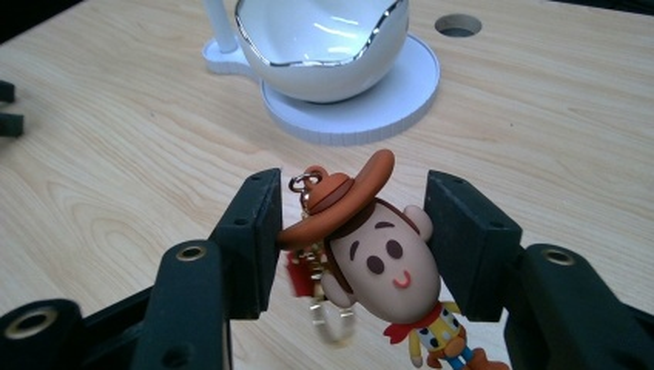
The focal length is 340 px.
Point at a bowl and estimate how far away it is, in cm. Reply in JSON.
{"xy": [321, 45], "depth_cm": 30.9}
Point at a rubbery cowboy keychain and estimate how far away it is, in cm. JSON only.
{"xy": [352, 232], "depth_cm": 8.0}
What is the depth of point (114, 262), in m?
0.241
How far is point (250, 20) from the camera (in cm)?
27.8
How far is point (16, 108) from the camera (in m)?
0.373
